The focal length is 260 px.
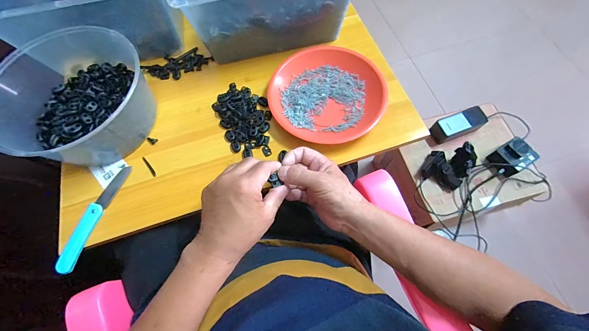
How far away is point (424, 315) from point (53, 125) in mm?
642

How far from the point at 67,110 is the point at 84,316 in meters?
0.329

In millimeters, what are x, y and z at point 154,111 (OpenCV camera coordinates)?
(-245, -94, 459)

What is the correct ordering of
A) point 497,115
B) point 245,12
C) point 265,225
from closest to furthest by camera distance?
point 265,225, point 245,12, point 497,115

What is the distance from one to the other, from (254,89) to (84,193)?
0.332 m

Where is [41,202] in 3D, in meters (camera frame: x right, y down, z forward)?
(-0.512, 0.075, 0.530)

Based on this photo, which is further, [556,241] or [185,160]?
[556,241]

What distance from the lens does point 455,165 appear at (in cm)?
65.1

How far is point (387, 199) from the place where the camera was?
389mm

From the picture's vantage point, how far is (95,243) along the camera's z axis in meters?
0.386

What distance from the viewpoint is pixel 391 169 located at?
76.2 centimetres

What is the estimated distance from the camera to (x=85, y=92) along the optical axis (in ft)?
1.504

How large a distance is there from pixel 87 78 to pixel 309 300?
51.9 centimetres

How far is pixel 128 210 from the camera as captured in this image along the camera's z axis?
405mm

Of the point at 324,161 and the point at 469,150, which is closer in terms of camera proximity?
the point at 324,161

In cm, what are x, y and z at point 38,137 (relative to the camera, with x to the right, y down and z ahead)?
(-41.8, -4.7, 42.7)

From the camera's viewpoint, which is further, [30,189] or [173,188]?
[30,189]

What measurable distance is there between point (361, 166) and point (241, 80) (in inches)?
23.30

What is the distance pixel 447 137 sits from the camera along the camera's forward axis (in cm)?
67.7

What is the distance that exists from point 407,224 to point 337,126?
0.621 feet

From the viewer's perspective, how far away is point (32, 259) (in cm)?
48.4

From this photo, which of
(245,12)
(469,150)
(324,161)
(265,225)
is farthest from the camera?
(469,150)

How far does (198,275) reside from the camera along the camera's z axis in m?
0.276
